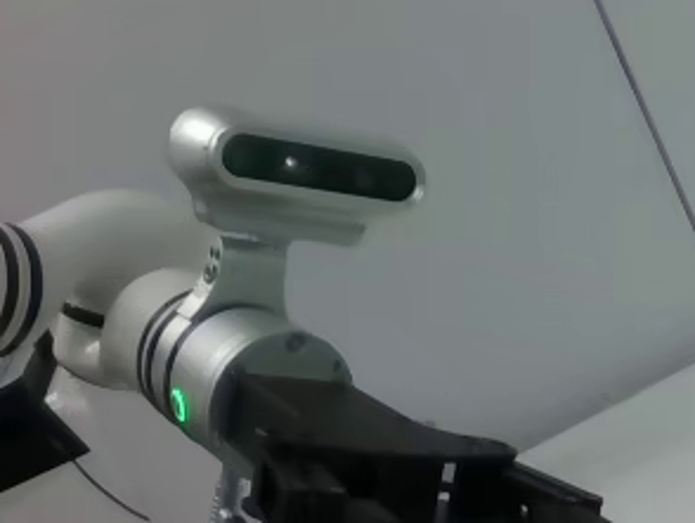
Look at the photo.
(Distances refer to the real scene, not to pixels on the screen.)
Prompt: Based on this photo, what's the distance between the point at (613,237) and the point at (596,226)?
Response: Straight line: 1.4cm.

Prompt: Based on this photo, what's the distance between the point at (147,39) and the point at (421,500)?
Response: Straight line: 43.6cm.

Prompt: Based on this photo, what's the distance between the point at (161,98) and the point at (315,460)?
Response: Straight line: 41.5cm.

Prompt: Which object, the point at (596,226) or the point at (315,460), has more distance to the camera?
Response: I think the point at (596,226).

Prompt: Distance of the point at (65,270) from the lens?
Response: The camera is 63.6cm from the point at (65,270).

Prompt: How far away does the point at (421,500) sit from the point where this was shot?
Response: Its depth is about 50.3cm.

Prompt: If I'm looking through this camera, how far away is the point at (161,98)?
Response: Its depth is about 86.0cm.

Prompt: Let me know whether the point at (613,237) is farther from the camera than 40cm. (yes/no)
Response: yes

